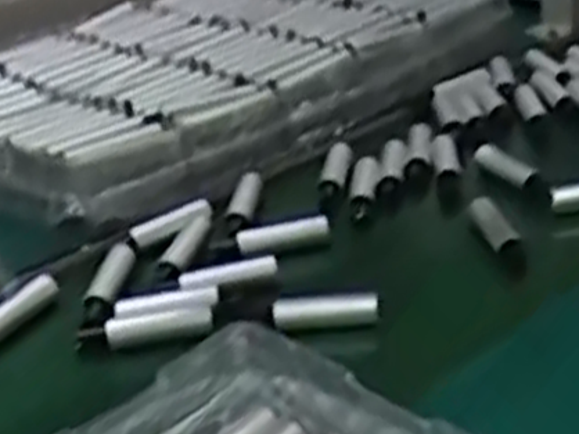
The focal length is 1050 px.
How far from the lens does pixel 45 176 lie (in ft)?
2.532

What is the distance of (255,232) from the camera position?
738 mm

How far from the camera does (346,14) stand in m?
1.026

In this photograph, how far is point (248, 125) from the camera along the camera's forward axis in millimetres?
846

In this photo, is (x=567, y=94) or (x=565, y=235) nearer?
(x=565, y=235)

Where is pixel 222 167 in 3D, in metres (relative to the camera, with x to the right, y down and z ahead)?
(-0.052, -0.039, 0.830)

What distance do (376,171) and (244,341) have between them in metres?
0.314

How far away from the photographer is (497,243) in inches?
27.54

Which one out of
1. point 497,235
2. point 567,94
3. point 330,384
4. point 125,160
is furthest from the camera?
point 567,94

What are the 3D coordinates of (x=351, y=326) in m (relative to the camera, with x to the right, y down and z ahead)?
(0.038, 0.068, 0.652)

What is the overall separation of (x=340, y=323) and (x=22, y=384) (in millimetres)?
207

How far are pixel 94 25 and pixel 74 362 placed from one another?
0.504 m

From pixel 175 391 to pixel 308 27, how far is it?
1.816 feet

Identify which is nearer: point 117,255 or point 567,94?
point 117,255

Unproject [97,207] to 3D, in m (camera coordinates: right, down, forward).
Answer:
(-0.135, -0.007, 0.762)

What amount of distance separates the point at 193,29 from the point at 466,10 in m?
0.268

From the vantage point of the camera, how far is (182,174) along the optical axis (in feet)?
2.659

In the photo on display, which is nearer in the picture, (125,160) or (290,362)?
(290,362)

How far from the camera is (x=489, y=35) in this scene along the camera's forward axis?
1032 millimetres

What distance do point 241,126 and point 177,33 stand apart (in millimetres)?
240

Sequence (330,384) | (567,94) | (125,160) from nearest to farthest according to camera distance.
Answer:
(330,384)
(125,160)
(567,94)

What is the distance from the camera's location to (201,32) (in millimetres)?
1038

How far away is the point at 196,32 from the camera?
1.043 metres
